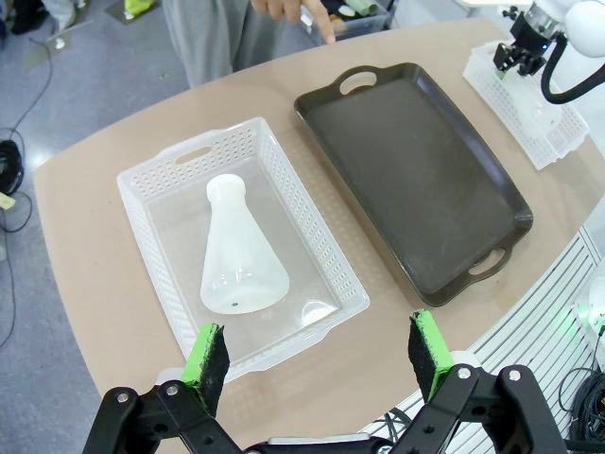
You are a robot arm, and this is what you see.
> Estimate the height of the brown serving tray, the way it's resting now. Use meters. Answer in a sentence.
I'd say 0.028 meters.
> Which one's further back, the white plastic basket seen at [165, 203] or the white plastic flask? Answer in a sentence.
The white plastic basket is further away.
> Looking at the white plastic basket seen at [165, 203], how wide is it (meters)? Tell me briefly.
0.211 meters, roughly.
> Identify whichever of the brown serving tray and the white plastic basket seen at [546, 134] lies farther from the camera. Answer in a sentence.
That's the white plastic basket.
